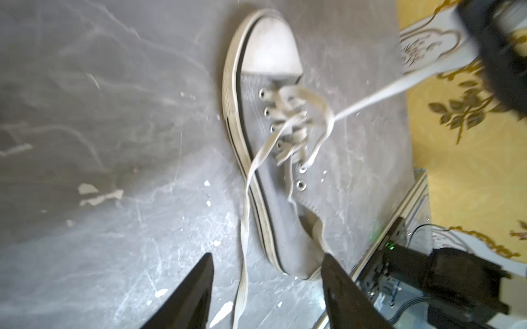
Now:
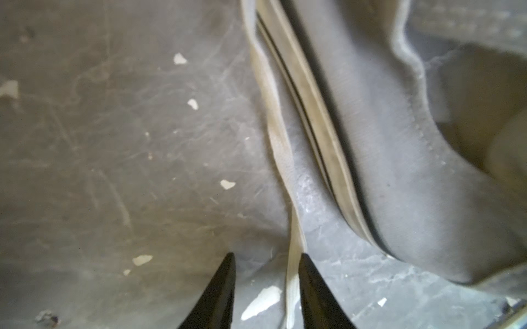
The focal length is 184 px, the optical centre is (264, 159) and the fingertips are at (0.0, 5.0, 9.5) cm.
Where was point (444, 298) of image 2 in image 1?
[306, 298]
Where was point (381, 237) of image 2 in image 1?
[281, 264]
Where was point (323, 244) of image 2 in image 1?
[256, 273]
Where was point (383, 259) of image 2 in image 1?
[281, 278]
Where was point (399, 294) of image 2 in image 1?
[287, 298]
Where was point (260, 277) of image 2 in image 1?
[223, 296]
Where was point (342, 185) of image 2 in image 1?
[269, 242]
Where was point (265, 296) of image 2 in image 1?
[224, 309]
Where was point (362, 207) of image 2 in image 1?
[275, 252]
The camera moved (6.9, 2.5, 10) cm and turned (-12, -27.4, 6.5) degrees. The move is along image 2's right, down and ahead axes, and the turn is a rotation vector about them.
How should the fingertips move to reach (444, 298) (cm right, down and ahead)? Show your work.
Same point in image 1: (306, 298)
Lens distortion: small, but non-square pixels can throw off triangulation
Depth by eye ~ 12.8 cm
Right of the camera ~ 12.5 cm
Down from the camera ~ 9.1 cm
From the fingertips = (right, down, depth) - fingertips = (12.5, 9.1, 12.8) - (0.0, 5.0, 9.5) = (12.5, 4.1, 3.3) cm
Between the fingers? no
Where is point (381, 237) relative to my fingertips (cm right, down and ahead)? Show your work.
Same point in image 1: (281, 264)
Lens distortion: small, but non-square pixels can throw off triangulation
Depth by eye ~ 7.6 cm
Right of the camera ~ 4.8 cm
Down from the camera ~ 3.0 cm
From the fingertips = (right, down, depth) - fingertips = (4.8, 3.0, 7.6) - (0.0, 5.0, 9.5) = (4.8, -2.0, -1.9) cm
Between the fingers? no
